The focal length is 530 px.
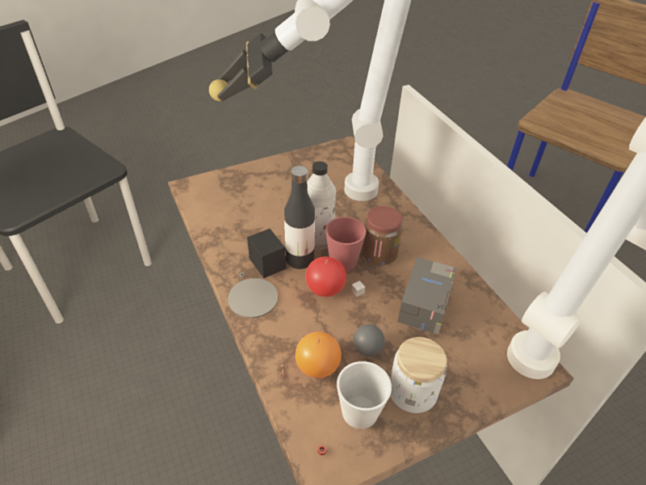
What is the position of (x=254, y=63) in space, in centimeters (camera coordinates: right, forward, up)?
(-13.0, 100.7, 34.2)

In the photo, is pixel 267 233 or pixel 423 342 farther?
pixel 267 233

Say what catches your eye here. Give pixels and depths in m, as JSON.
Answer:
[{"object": "ball", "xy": [368, 339], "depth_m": 0.914}, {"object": "box", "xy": [426, 295], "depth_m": 0.974}, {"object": "cup", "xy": [345, 234], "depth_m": 1.106}]

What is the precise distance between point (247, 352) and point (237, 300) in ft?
0.393

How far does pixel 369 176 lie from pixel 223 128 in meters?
1.767

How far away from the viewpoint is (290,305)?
3.374ft

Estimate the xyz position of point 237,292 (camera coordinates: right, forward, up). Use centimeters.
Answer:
(-16.9, 104.5, -9.8)

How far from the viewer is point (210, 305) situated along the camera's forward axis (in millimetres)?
1960

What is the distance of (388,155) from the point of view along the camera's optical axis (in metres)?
2.676

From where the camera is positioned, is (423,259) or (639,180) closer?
(639,180)

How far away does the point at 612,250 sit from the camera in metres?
0.775

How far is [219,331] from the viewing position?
1880mm

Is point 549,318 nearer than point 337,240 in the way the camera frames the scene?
Yes

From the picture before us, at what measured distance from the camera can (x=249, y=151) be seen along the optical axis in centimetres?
267.1

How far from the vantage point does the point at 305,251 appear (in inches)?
41.96

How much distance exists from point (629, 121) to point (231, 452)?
1924 mm

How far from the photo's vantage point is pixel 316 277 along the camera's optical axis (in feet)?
3.283

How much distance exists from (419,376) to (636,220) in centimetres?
38.5
